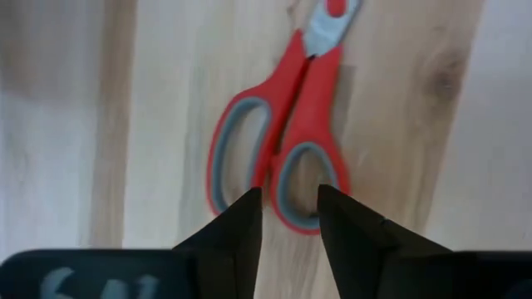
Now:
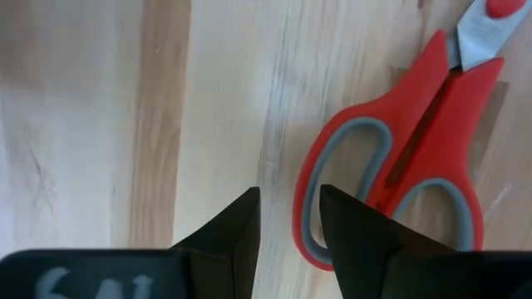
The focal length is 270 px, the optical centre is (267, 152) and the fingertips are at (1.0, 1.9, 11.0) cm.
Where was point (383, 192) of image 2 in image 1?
[271, 158]
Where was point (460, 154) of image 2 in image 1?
[320, 122]
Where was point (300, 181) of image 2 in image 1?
[211, 153]
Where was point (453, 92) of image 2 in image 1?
[309, 75]
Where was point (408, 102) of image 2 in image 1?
[279, 84]
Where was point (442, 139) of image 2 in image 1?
[306, 110]
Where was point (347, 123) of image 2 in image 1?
[239, 102]
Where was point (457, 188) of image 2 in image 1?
[323, 150]
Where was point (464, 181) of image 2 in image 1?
[327, 143]
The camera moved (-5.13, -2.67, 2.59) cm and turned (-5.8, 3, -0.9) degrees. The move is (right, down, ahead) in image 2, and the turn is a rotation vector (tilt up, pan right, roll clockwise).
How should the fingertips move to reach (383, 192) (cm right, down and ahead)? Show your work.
Match in image 1: (271, 158)
Lens distortion: small
Without the rotation = (271, 158) rotated by (5.8, -3, 0.9) degrees = (257, 131)
Shift in x = 257 - 383 = -126 px
Pixels from centre = 257 - 267 = -10 px
Depth = (focal length × move right - pixels from centre × move ahead) / shift = (270 × (-5.13) - (-10) × 2.59) / (-126) = (-1385.1 - (-25.9)) / (-126) = -1359.2 / (-126) = 10.8 cm
Right of the camera = (x - centre x) × depth / focal length = (383 - 267) × 10.8 / 270 = 4.6 cm
Down from the camera = (y - centre y) × depth / focal length = (192 - 152) × 10.8 / 270 = 1.6 cm
Offset = (right, down, depth) - fingertips = (4.6, 1.6, 10.8) - (1.0, 1.9, 11.0) = (3.6, -0.3, -0.2) cm
Between the fingers? maybe
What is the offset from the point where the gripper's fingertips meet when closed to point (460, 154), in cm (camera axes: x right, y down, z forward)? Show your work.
Match in image 1: (320, 122)
Lens distortion: small
Without the rotation = (320, 122) rotated by (5.8, -3, 0.9) degrees = (307, 95)
Shift in x = 307 - 460 = -153 px
Pixels from centre = 307 - 267 = 40 px
Depth = (focal length × move right - pixels from centre × move ahead) / shift = (270 × (-5.13) - 40 × 2.59) / (-153) = (-1385.1 - 103.6) / (-153) = -1488.7 / (-153) = 9.7 cm
Right of the camera = (x - centre x) × depth / focal length = (460 - 267) × 9.7 / 270 = 6.9 cm
Down from the camera = (y - centre y) × depth / focal length = (154 - 152) × 9.7 / 270 = 0.1 cm
Offset = (right, down, depth) - fingertips = (6.9, 0.1, 9.7) - (1.0, 1.9, 11.0) = (5.9, -1.8, -1.3) cm
Between the fingers? no
